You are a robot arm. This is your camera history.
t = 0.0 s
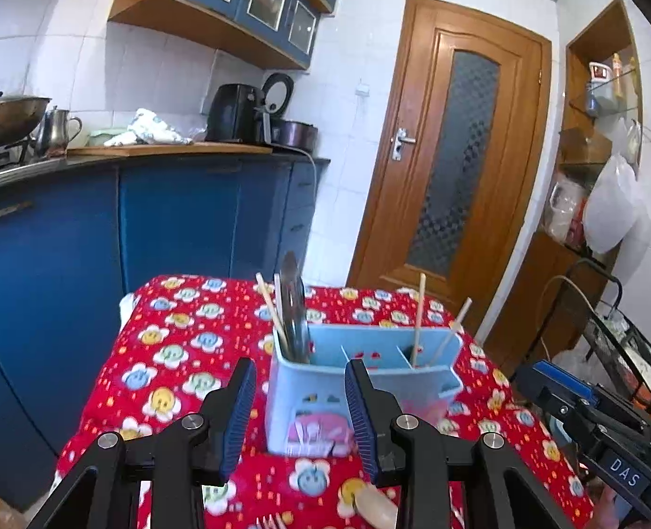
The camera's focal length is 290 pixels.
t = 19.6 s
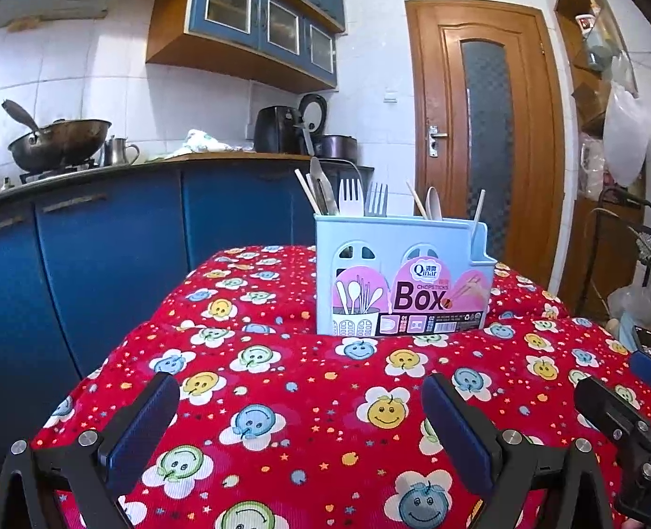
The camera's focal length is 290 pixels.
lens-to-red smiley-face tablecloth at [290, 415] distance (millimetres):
168
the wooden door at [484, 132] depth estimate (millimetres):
1285
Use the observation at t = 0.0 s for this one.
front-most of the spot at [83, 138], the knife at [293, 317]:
knife at [293, 317]
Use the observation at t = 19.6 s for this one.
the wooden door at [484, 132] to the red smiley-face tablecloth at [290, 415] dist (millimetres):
1639
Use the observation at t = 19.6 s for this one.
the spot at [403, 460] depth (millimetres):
132
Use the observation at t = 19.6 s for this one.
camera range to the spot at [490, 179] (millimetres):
1346
